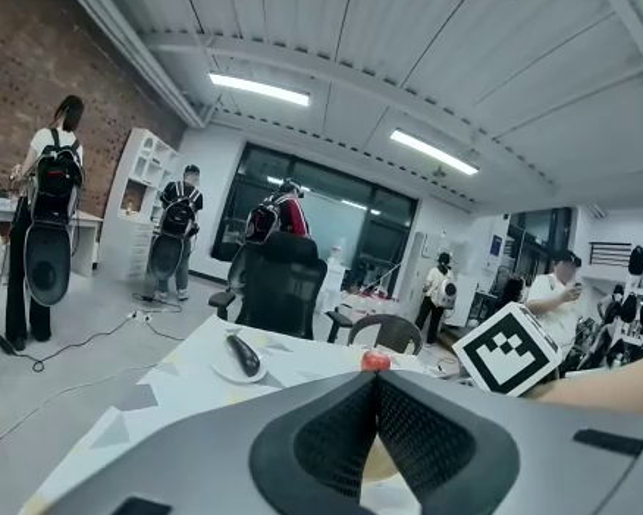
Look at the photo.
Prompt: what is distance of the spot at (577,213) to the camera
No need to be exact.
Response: The depth is 4.19 metres.

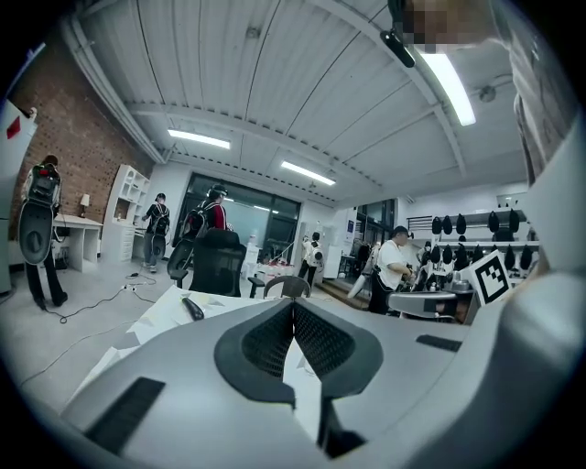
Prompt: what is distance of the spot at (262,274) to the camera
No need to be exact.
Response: The depth is 3.51 metres.

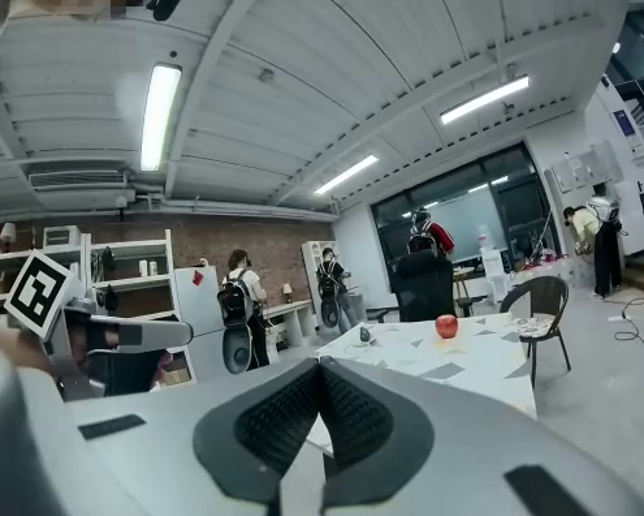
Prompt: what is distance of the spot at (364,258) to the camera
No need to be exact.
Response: The depth is 4.72 metres.

